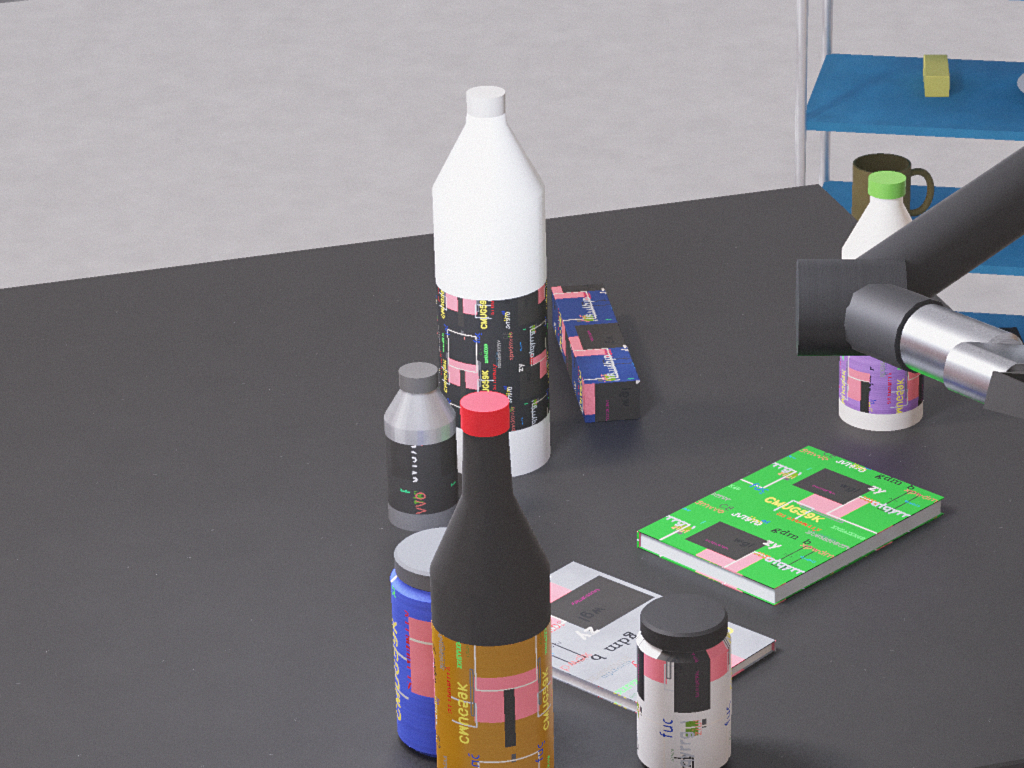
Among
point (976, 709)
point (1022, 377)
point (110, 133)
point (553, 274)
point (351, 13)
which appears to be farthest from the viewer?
point (351, 13)

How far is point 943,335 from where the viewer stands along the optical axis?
2.017m

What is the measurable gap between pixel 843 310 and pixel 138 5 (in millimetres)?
4684

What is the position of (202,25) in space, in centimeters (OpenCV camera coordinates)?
(-63.8, -74.0, 645.9)

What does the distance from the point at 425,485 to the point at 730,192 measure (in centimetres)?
317.2

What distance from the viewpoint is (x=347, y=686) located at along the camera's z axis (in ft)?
7.262

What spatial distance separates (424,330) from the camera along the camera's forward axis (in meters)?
2.782

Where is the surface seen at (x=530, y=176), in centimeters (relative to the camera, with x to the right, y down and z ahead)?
(1.4, -16.1, 243.2)

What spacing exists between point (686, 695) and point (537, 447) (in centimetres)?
49.2

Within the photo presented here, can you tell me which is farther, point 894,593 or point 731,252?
point 731,252

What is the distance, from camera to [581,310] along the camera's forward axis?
2721 mm

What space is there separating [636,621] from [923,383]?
1.425 ft

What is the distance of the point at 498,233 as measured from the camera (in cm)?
242.2

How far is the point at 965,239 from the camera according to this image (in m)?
2.125

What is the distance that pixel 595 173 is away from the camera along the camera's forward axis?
562.4 cm

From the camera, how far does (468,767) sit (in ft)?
6.553

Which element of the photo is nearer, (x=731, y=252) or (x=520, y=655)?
(x=520, y=655)
